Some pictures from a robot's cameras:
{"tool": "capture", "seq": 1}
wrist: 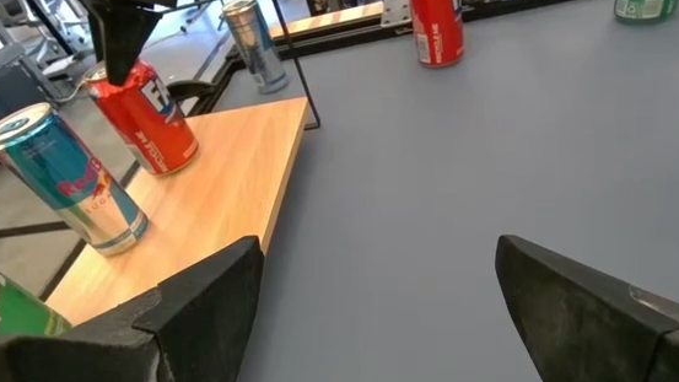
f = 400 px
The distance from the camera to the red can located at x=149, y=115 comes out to 16 in.
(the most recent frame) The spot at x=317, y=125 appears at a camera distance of 21 in.
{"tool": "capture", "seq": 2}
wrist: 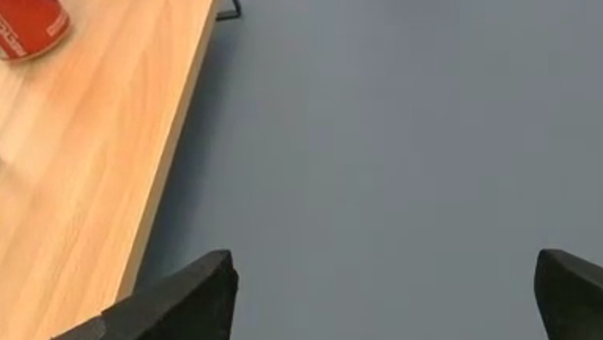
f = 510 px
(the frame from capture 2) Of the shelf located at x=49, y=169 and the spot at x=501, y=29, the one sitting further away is the spot at x=501, y=29.
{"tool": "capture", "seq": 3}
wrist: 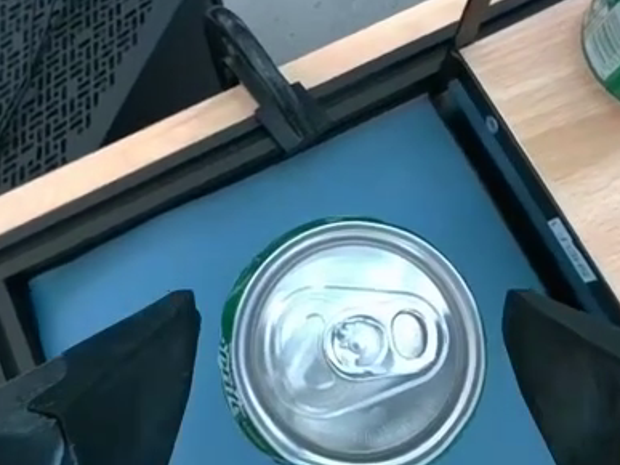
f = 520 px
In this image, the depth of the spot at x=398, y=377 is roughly 4 in.
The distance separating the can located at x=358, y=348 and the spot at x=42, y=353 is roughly 6 in.
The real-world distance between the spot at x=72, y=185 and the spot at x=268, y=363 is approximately 6 in.
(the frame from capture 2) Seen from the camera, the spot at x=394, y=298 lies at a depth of 11 in.
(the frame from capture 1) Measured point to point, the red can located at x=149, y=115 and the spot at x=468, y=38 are 19 in apart.
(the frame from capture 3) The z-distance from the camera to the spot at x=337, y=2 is 46 in.
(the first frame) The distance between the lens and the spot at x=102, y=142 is 106 in.
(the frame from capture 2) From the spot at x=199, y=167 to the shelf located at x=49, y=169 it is 4 in.
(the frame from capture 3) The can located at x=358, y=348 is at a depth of 4 in.
